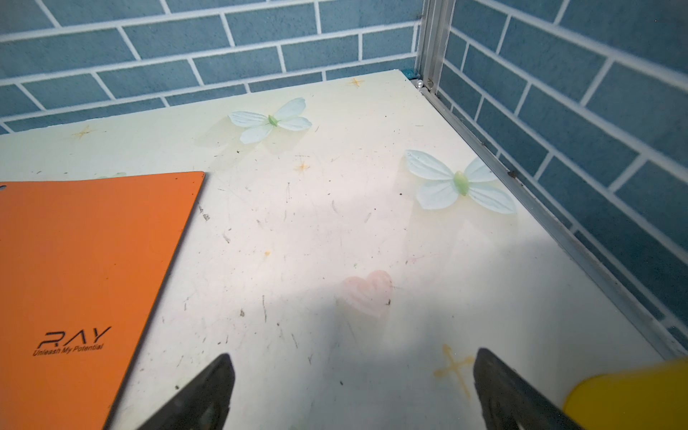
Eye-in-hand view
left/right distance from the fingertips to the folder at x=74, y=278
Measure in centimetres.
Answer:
21.3 cm left or so.
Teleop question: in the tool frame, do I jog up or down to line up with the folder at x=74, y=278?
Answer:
Move the gripper down.
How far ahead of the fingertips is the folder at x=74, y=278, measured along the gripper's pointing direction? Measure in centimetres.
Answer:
About 9.1 cm.
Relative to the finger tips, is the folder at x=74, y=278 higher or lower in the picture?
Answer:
In the picture, the folder at x=74, y=278 appears higher than the finger tips.
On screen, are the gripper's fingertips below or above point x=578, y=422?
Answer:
The gripper's fingertips appear above point x=578, y=422 in the photo.
